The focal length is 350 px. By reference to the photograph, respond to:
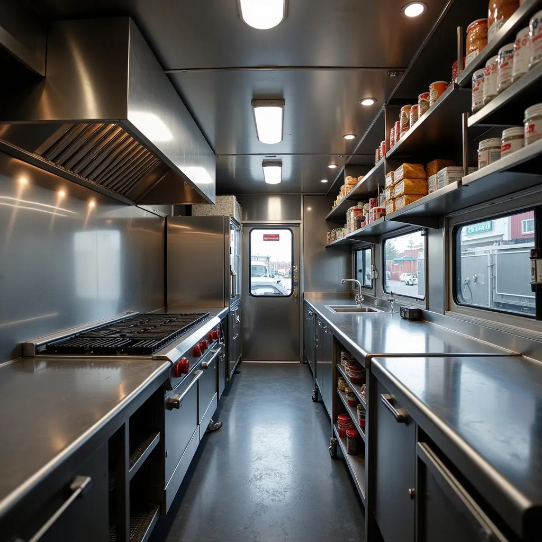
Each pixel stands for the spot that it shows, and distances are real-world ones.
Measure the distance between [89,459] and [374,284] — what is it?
347 cm

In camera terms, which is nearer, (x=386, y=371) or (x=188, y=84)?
(x=386, y=371)

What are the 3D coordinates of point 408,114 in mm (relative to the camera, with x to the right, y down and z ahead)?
(803, -914, 2014)

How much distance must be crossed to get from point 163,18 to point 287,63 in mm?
678

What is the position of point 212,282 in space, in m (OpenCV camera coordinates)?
(-0.65, 0.13, 3.84)

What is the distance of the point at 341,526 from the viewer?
1809mm

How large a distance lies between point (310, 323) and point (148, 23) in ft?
11.0

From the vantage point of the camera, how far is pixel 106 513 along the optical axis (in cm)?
104

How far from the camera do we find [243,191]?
16.2ft

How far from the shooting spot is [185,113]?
7.79ft

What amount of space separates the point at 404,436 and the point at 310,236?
13.3 feet

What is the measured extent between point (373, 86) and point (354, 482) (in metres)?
2.38

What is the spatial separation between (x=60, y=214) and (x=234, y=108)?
1361 mm

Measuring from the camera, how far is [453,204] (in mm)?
1923

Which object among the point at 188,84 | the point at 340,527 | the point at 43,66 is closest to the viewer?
the point at 43,66

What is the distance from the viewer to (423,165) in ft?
7.24

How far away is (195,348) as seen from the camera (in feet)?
6.93

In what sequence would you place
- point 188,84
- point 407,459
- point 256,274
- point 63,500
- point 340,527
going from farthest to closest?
1. point 256,274
2. point 188,84
3. point 340,527
4. point 407,459
5. point 63,500

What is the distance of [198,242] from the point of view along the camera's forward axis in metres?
3.84

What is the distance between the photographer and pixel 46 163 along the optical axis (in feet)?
5.62

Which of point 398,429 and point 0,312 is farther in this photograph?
point 0,312

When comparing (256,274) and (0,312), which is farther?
(256,274)

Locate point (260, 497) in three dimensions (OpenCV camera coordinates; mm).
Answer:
(-64, 1330, 2033)
